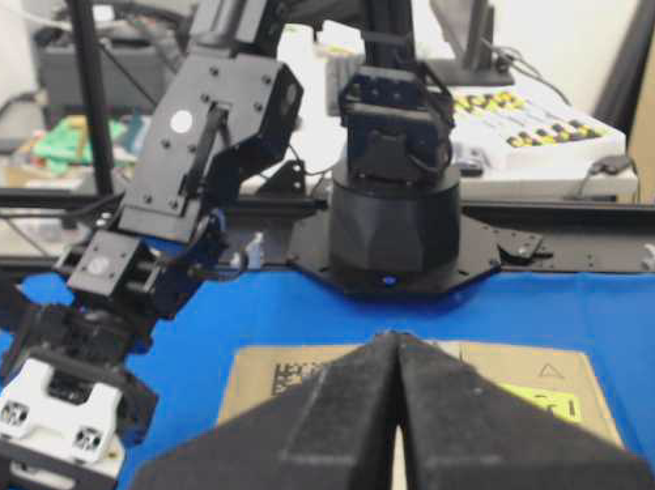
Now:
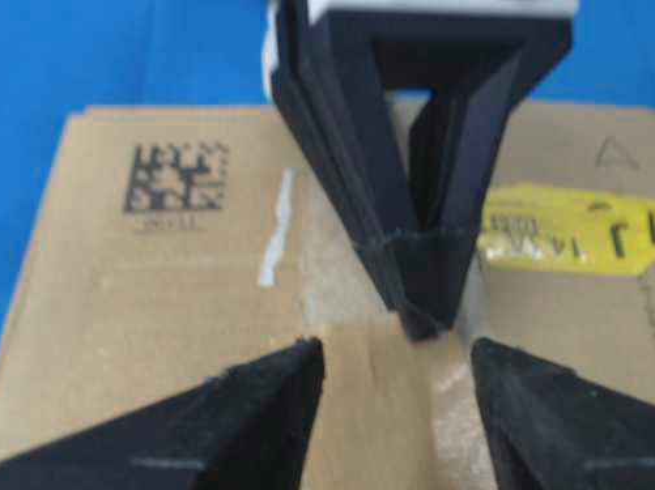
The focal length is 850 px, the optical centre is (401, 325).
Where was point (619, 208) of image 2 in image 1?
[552, 397]
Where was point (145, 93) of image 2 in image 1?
hidden
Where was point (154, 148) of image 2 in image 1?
[287, 365]
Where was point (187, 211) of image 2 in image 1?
hidden
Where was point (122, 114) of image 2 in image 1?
[267, 349]
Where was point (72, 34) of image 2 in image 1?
[202, 328]
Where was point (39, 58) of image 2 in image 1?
[180, 341]
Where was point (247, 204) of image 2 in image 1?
hidden
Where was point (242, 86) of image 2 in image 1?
hidden
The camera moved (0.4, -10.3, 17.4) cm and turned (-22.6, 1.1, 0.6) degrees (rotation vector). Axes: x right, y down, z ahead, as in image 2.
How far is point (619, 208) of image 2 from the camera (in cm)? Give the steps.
In image 1: (552, 397)
Lens distortion: small
Without the rotation = (552, 397) rotated by (22.6, -1.1, -0.6) degrees = (541, 51)
Parallax in y = 51 - 208 = -157 px
Pixels from centre = 51 - 325 = -274 px
Depth = (focal length * move down - pixels from centre * move ahead) / parallax = (850 * (-10.3) - (-274) * 17.4) / (-157) = (-8755 - (-4767.6)) / (-157) = -3987.4 / (-157) = 25.4 cm
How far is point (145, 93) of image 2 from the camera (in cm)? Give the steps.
In image 1: hidden, so can't triangulate
Depth by eye ≈ 45.6 cm
